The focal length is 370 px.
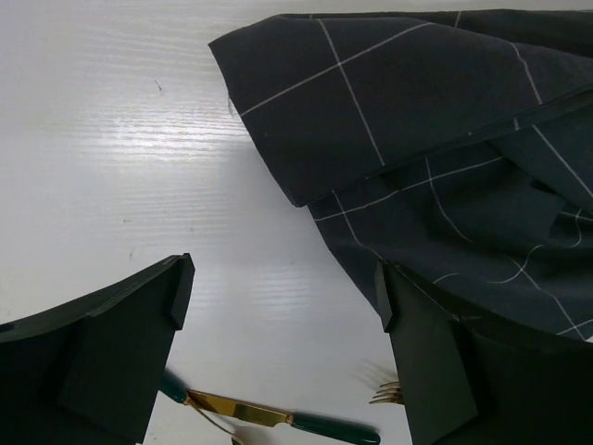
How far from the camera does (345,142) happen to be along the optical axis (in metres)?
0.218

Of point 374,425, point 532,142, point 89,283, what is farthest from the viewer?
point 374,425

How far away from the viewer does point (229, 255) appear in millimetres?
269

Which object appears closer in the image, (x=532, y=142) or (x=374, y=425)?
(x=532, y=142)

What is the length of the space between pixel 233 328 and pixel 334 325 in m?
0.079

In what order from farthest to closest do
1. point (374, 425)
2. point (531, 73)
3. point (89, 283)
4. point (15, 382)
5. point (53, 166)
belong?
point (374, 425) → point (89, 283) → point (53, 166) → point (531, 73) → point (15, 382)

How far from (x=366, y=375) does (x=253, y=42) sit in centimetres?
26.6

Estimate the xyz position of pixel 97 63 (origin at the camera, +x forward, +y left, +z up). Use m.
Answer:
(0.231, 0.128, 0.104)

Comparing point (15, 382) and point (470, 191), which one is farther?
point (470, 191)

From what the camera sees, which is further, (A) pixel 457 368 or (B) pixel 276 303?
(B) pixel 276 303

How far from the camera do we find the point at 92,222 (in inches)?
10.26

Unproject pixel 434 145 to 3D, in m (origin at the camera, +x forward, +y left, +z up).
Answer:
(0.214, -0.081, 0.048)

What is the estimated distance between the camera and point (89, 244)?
26.5 centimetres

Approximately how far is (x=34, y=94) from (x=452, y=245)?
0.296m

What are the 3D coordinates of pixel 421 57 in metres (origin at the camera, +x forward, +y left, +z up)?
(0.202, -0.070, 0.094)

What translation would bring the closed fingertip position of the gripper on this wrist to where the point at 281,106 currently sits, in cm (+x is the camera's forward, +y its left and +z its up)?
(6.9, 0.3, 8.9)

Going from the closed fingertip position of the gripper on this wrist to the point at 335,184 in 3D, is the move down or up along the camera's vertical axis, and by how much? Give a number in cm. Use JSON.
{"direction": "up", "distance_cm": 4.2}

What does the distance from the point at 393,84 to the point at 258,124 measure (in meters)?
0.085

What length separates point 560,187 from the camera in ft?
0.757

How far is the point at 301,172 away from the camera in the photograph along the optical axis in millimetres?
229

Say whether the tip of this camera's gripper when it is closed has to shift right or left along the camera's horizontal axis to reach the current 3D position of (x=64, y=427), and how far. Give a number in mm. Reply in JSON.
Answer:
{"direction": "left", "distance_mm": 44}

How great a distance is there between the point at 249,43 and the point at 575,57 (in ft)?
0.588

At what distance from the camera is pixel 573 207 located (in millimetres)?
248

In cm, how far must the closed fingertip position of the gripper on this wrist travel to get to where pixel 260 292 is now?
13.6

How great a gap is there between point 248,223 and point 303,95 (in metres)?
0.097

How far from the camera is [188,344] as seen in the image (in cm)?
29.1

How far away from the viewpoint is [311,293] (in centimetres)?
28.0
